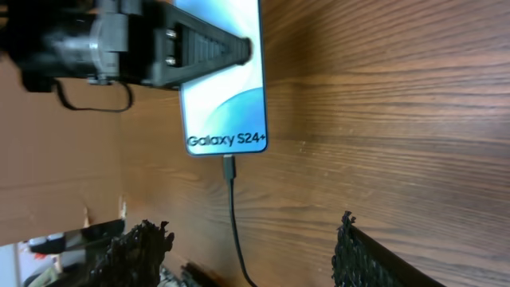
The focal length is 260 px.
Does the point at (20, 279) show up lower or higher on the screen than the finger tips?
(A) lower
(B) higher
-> (A)
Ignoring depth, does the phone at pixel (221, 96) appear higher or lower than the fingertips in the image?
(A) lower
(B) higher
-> (B)
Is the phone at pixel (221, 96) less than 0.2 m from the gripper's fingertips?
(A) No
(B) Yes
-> (B)
